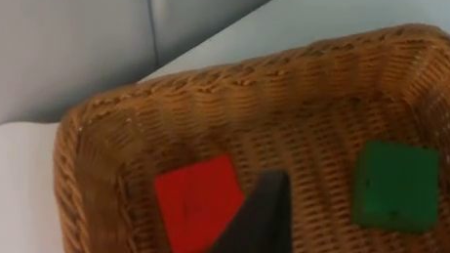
I need the width of the green cube near (x=395, y=181). Measure in mm. Digits only.
Answer:
56
Which is closer to the camera if you compare the green cube near (x=395, y=181) and the basket?
Answer:
green cube
Can you tell how far the red cube near (x=200, y=195) is from the camera in mm? Digits only.
Answer:
367
What's the 3D distance the basket near (x=298, y=111) to the green cube near (x=395, y=181) in mm? Digits only.
Answer:
97
